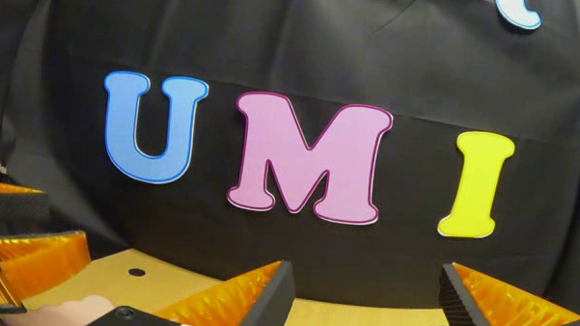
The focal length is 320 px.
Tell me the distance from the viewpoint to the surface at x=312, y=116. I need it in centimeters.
around 67.2 cm
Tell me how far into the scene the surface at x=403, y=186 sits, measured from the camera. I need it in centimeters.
around 66.1 cm
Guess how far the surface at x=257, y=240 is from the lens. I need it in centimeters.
around 75.8 cm
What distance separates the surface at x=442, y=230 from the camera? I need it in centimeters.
around 66.1 cm
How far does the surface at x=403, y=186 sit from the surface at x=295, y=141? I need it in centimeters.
around 27.1 cm
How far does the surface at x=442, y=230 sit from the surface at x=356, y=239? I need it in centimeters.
around 21.0 cm
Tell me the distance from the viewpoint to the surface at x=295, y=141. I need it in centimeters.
around 68.2 cm
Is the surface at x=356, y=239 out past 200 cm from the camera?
no
